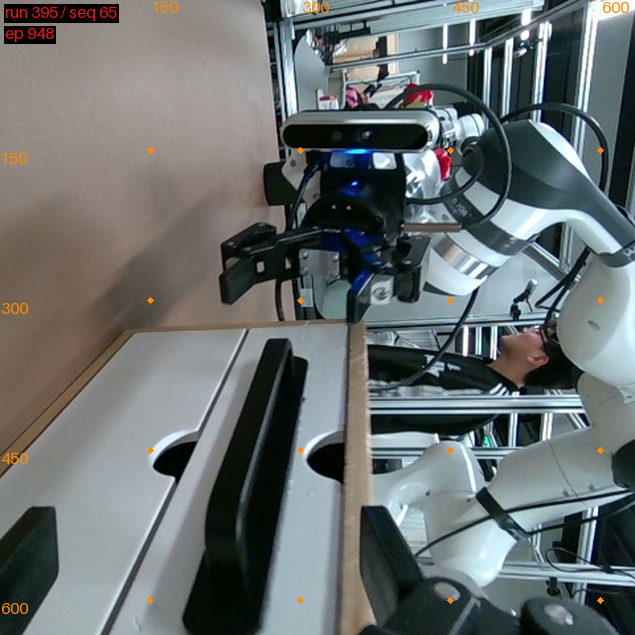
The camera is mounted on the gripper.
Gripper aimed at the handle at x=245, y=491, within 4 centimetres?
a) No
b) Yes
b)
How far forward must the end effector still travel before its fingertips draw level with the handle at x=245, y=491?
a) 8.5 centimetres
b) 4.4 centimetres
b)
